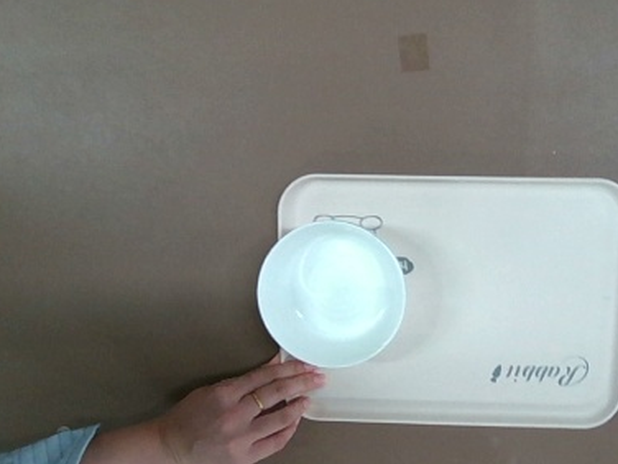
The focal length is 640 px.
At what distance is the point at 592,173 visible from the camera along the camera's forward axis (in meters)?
0.520

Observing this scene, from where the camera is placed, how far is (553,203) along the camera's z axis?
52.6 cm

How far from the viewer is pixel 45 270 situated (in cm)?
61.0

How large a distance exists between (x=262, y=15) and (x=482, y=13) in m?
0.184

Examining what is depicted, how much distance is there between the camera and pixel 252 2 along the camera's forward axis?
22.08 inches

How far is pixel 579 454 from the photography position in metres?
0.536

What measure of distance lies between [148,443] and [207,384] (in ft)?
0.266

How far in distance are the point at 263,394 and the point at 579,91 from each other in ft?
1.189

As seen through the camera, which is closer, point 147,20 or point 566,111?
point 566,111

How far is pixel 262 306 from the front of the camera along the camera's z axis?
1.770ft

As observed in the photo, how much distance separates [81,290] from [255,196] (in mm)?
183

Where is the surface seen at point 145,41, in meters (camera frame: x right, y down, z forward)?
(-0.136, -0.160, 0.579)

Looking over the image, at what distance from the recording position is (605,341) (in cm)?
52.4

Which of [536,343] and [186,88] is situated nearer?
[536,343]

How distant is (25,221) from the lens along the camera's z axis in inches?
24.02

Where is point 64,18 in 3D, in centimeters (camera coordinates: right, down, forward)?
(-20.5, -18.0, 59.0)

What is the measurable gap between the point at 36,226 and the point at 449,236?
369 millimetres

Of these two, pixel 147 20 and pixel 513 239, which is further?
pixel 147 20

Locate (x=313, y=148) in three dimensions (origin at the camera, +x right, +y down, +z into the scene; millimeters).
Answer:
(5, -70, 560)

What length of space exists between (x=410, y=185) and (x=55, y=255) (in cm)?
32.6

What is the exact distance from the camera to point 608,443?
531 millimetres
